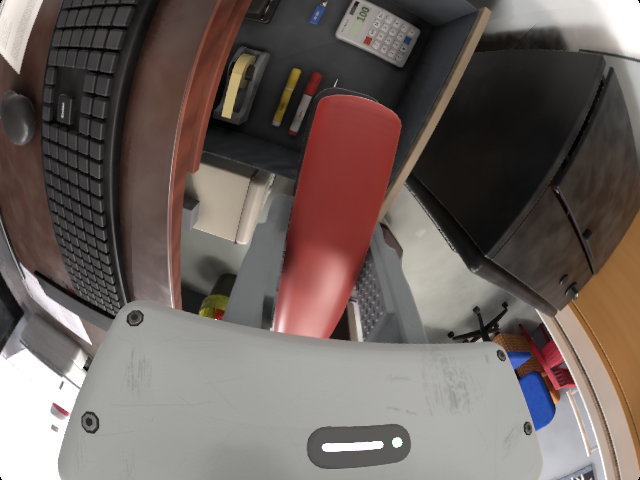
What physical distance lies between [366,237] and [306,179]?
1.31 inches

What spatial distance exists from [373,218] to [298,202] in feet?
0.098

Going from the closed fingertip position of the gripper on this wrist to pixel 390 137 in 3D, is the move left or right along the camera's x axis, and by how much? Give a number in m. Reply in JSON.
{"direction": "right", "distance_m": 0.024}

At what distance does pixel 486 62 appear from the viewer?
0.293 metres

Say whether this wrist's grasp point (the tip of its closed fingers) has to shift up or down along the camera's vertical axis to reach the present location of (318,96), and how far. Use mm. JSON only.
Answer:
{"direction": "up", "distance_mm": 50}

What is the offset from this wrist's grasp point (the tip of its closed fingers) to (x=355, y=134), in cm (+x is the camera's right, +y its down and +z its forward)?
(1.1, -1.8, -6.7)

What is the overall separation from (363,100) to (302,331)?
11.3 centimetres

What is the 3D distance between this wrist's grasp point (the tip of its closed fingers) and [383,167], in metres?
0.065

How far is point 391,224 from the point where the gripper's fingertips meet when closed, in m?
0.984

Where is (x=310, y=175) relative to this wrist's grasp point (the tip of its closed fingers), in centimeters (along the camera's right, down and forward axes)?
(-0.5, -0.5, -6.0)

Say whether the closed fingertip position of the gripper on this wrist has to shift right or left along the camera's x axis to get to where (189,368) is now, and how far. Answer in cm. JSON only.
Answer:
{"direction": "left", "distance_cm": 2.5}

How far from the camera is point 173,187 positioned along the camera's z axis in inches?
7.16

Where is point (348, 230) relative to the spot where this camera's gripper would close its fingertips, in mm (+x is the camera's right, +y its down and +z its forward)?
(9, 15, -53)

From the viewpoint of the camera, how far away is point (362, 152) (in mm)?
81

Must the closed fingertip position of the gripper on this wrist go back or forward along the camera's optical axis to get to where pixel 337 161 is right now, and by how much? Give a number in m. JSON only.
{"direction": "back", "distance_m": 0.063}

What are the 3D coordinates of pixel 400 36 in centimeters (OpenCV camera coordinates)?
(15.2, -38.5, 32.1)

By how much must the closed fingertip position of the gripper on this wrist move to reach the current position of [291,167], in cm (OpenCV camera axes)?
(-5.0, -10.4, 24.7)

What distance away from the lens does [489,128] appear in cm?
27.4

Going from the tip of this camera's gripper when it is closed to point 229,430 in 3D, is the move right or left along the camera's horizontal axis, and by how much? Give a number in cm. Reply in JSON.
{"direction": "left", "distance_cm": 1.6}

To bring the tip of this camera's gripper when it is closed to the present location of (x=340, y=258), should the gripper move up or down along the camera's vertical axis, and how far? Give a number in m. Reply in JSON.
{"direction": "down", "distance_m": 0.026}
